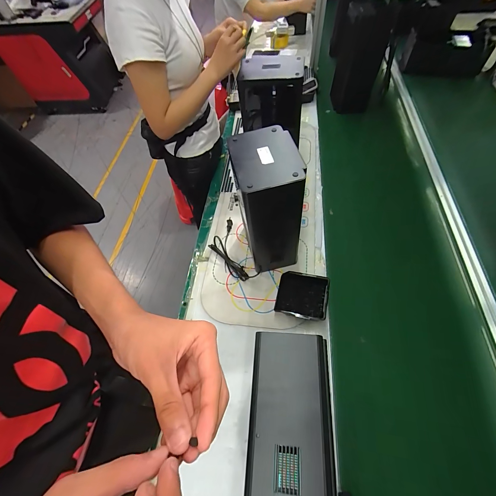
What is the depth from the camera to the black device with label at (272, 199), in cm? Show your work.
Edge pixels: (261, 128), (290, 265)
Physical size across the view ≈ 38.1 cm
Apparent size = √((290 - 261)² + (265 - 128)²) = 140 px
Focal length ≈ 260 px
Depth = focal length · physical size / apparent size = 260 · 38.1 / 140 = 70.8 cm
